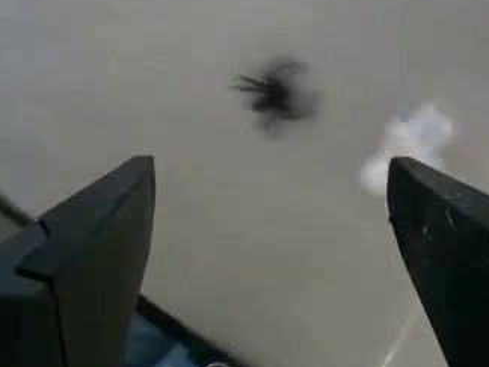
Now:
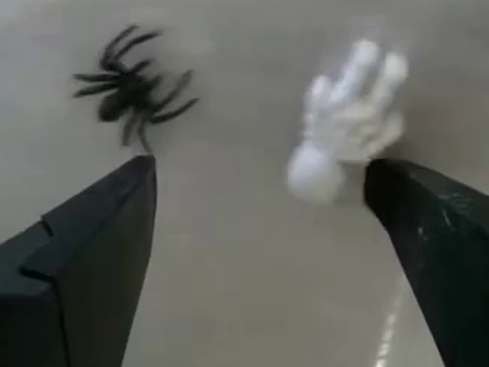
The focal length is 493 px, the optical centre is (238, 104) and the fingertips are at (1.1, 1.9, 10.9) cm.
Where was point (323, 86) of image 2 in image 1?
[396, 123]
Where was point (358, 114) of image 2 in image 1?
[416, 148]
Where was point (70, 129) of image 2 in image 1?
[224, 109]
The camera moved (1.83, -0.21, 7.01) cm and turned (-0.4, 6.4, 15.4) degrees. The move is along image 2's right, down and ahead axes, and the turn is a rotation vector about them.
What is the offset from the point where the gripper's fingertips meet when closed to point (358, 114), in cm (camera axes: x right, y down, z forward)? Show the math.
Same point in image 1: (416, 148)
Lens distortion: small
Without the rotation = (416, 148) rotated by (0.4, -6.4, -15.4) degrees = (361, 103)
Disparity in y = 103 − 114 = -11 px
Pixels from centre = 103 − 104 = -1 px
Depth = (focal length × move down − pixels from centre × move ahead) / disparity = (493 × (-0.21) − (-1) × 7.01) / (-11) = (-103.53 − (-7.01)) / (-11) = -96.52 / (-11) = 8.8 cm
Right of the camera = (x − centre x) × depth / focal length = (358 − 238) × 8.8 / 493 = 2.1 cm
Down from the camera = (y − centre y) × depth / focal length = (114 − 104) × 8.8 / 493 = 0.2 cm
From the fingertips = (right, down, depth) − fingertips = (2.1, 0.2, 8.8) − (1.1, 1.9, 10.9) = (1.0, -1.7, -2.1) cm
Is that point where the fingertips would close? no
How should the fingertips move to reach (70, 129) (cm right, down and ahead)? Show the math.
Same point in image 1: (224, 109)
Lens distortion: small
Without the rotation = (224, 109) rotated by (0.4, -6.4, -15.4) degrees = (171, 117)
Disparity in x = 171 − 70 = 101 px
Pixels from centre = 171 − 238 = -67 px
Depth = (focal length × move right − pixels from centre × move ahead) / disparity = (493 × 1.83 − (-67) × 7.01) / 101 = (902.19 − (-469.67)) / 101 = 1371.86 / 101 = 13.6 cm
Right of the camera = (x − centre x) × depth / focal length = (70 − 238) × 13.6 / 493 = -4.6 cm
Down from the camera = (y − centre y) × depth / focal length = (129 − 104) × 13.6 / 493 = 0.7 cm
From the fingertips = (right, down, depth) − fingertips = (-4.6, 0.7, 13.6) − (1.1, 1.9, 10.9) = (-5.7, -1.2, 2.7) cm
Is that point where the fingertips would close? no
